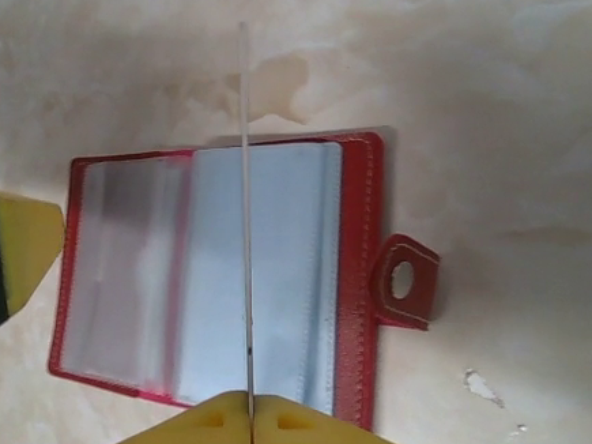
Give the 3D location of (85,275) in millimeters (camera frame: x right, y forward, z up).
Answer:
(-101, 249, -26)

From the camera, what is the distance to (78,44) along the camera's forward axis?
280mm

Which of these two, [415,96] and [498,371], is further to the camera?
[415,96]

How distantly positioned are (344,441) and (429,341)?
0.325 feet

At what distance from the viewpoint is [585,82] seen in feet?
0.50

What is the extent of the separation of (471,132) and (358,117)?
39mm

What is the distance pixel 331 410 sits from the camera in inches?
6.87

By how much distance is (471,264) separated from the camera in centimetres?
16.3

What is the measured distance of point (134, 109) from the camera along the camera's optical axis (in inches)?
9.82

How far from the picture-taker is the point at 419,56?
7.03 inches

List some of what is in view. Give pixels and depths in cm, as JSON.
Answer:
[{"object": "open red wallet", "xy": [223, 274], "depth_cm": 20.7}]

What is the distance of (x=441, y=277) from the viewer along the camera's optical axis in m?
0.17

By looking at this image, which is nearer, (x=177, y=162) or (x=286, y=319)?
(x=286, y=319)

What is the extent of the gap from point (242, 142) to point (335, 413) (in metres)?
0.10

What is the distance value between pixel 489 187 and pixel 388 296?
0.146ft

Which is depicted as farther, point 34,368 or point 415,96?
point 34,368

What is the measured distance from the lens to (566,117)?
0.15 m

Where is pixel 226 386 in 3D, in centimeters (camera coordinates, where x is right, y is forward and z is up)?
(-2.6, 19.7, -6.1)
